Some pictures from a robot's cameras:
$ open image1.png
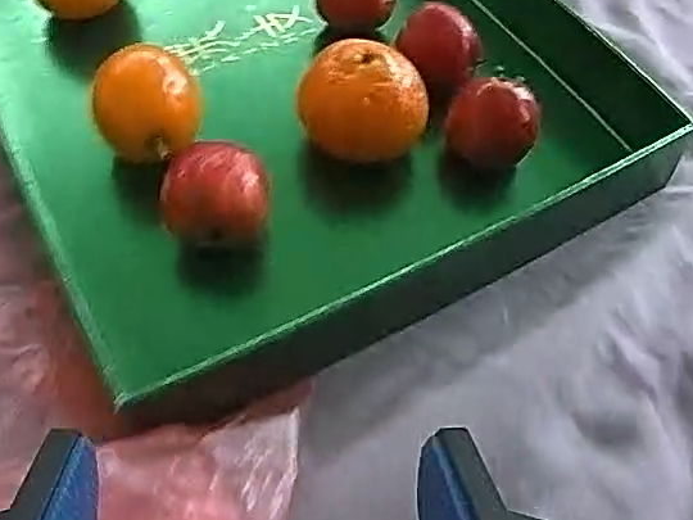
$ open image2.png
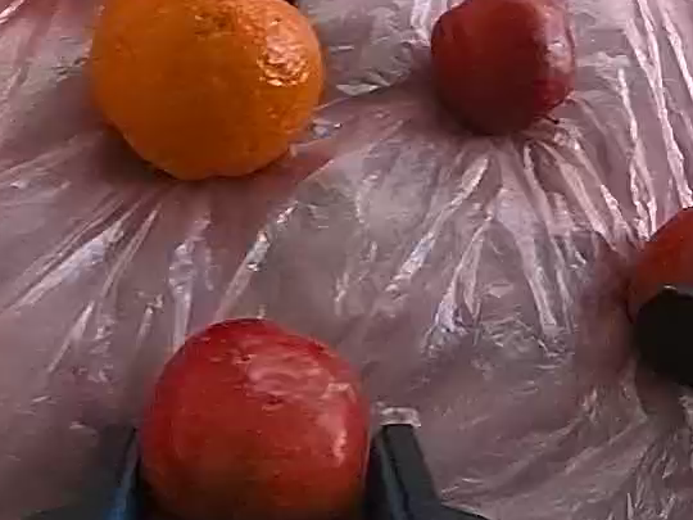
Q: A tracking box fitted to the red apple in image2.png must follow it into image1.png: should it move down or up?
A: up
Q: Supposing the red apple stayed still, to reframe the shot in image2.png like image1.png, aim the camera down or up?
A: down
